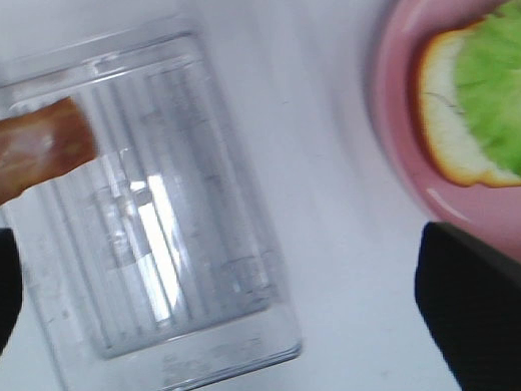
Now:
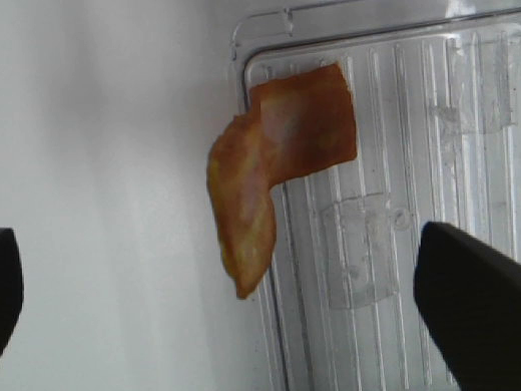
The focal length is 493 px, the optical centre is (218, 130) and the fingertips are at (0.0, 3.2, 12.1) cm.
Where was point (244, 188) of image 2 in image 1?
out of view
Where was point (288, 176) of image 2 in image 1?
[50, 177]
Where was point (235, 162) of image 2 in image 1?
out of view
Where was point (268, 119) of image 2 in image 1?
[23, 139]
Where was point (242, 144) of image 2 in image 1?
out of view
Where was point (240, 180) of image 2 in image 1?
out of view
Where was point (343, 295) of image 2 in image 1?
[113, 257]
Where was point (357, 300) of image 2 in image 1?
[125, 259]
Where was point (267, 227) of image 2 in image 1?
out of view
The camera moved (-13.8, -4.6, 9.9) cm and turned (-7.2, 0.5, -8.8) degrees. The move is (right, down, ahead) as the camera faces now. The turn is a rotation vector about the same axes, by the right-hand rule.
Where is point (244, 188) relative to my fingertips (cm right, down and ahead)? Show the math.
Same point in image 1: out of view, so can't triangulate
Depth ≈ 13.7 cm
Right of the camera = (x − centre x) × depth / focal length = (244 − 218) × 13.7 / 493 = 0.7 cm
Down from the camera = (y − centre y) × depth / focal length = (188 − 130) × 13.7 / 493 = 1.6 cm
Offset = (right, down, depth) − fingertips = (0.7, 1.6, 13.7) − (0.0, 3.2, 12.1) = (0.7, -1.6, 1.6) cm
Between the fingers? no
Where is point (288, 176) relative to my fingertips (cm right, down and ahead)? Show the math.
Same point in image 1: (50, 177)
Lens distortion: small
Without the rotation = (50, 177) rotated by (7.2, -0.5, 8.8) degrees = (45, 89)
Shift in x = 45 − 288 = -243 px
Pixels from centre = 45 − 218 = -173 px
Depth = (focal length × move right − pixels from centre × move ahead) / shift = (493 × (-13.8) − (-173) × 9.9) / (-243) = (-6803.4 − (-1712.7)) / (-243) = -5090.7 / (-243) = 20.9 cm
Right of the camera = (x − centre x) × depth / focal length = (288 − 218) × 20.9 / 493 = 3.0 cm
Down from the camera = (y − centre y) × depth / focal length = (176 − 130) × 20.9 / 493 = 2.0 cm
Offset = (right, down, depth) − fingertips = (3.0, 2.0, 20.9) − (0.0, 3.2, 12.1) = (3.0, -1.2, 8.8) cm
Between the fingers? no
